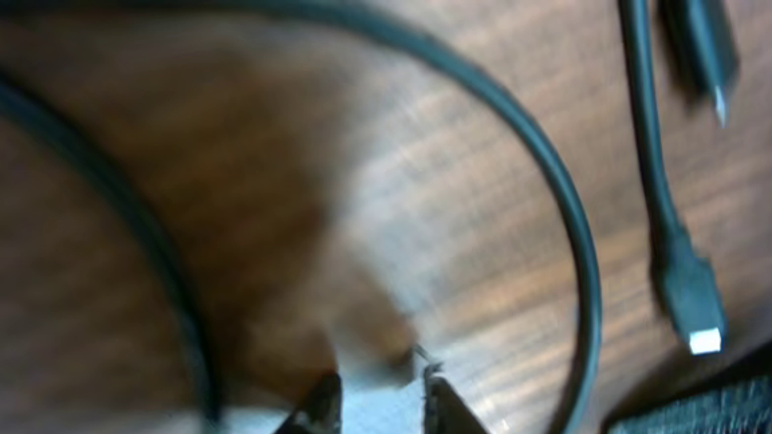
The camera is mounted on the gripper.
Relative to the gripper, how far over to the left or right is the smaller plug seen at (685, 283)? Answer in centimeters. Roughly is fine. Leave out the unit. Positive means right.
Answer: 8
tcp to the smaller plug seen at (685, 283) along the approach axis, how far
Answer in centimeters. Roughly is fine. Leave out the unit.
Answer: 3
In the camera's picture, would you move the gripper up or down to point at the smaller plug seen at (685, 283)?
Answer: up
